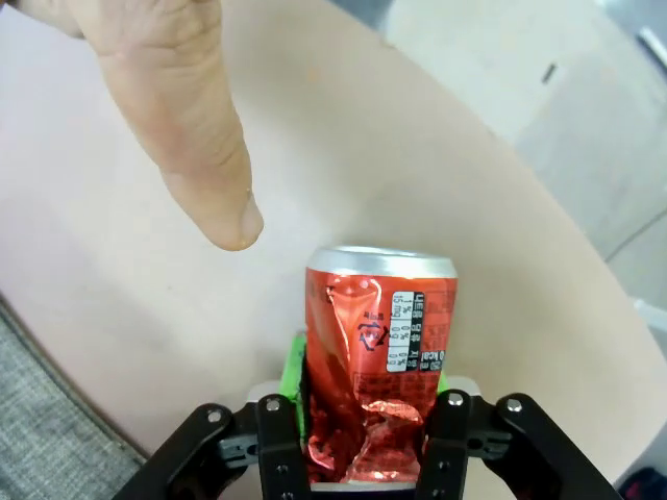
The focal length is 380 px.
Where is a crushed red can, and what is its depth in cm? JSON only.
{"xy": [378, 302], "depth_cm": 9.8}
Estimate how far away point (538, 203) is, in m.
0.146
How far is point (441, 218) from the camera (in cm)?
15.0
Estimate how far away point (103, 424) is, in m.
0.165
